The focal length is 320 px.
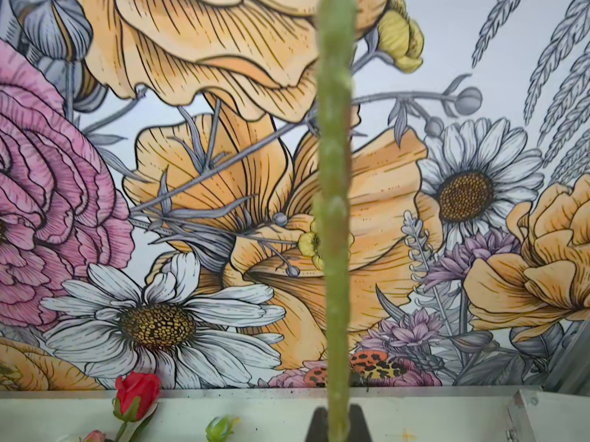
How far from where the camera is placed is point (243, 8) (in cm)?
24.3

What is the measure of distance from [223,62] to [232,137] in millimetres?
56

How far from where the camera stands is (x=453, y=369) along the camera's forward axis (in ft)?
1.44

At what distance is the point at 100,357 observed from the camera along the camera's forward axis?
487 millimetres

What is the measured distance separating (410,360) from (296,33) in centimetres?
40.9

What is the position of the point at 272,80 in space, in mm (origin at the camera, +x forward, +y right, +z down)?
(264, -16, -104)

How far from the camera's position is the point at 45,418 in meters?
0.49

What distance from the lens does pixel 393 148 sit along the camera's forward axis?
0.28 metres

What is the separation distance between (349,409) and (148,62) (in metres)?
0.28

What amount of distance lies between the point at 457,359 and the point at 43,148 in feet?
1.76

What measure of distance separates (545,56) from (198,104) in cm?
27.9

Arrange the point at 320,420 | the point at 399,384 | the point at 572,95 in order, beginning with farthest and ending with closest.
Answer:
the point at 399,384, the point at 572,95, the point at 320,420

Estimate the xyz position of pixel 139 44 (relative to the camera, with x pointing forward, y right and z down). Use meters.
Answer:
(0.265, -0.115, -0.124)

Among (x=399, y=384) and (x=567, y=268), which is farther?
(x=399, y=384)

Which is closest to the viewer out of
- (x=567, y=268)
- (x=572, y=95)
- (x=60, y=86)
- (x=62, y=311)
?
(x=572, y=95)

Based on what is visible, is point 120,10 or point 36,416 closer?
point 120,10

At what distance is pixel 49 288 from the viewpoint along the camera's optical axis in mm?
416

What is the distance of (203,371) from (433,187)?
1.354 ft

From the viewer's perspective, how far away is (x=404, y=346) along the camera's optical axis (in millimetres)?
417

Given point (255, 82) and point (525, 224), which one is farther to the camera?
point (525, 224)

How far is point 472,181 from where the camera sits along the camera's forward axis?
285 millimetres

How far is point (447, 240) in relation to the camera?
321 millimetres

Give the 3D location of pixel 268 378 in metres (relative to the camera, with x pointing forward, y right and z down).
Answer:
(0.485, -0.039, 0.229)
